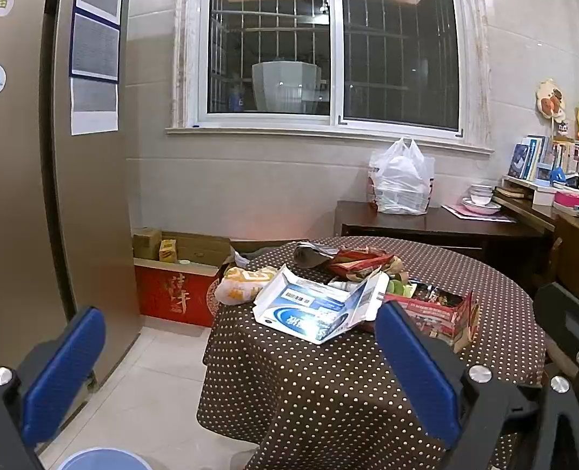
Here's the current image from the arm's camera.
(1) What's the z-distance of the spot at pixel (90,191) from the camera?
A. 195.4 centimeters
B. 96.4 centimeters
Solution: B. 96.4 centimeters
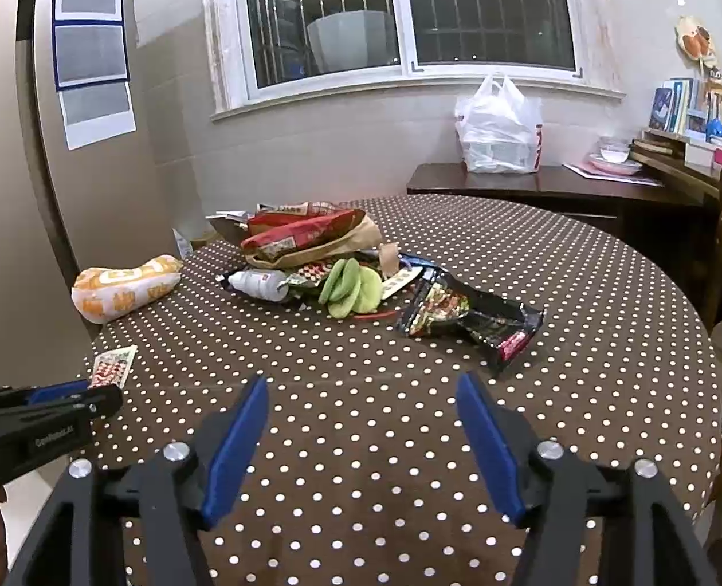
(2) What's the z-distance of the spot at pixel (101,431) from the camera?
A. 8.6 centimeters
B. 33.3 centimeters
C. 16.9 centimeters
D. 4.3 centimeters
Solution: C. 16.9 centimeters
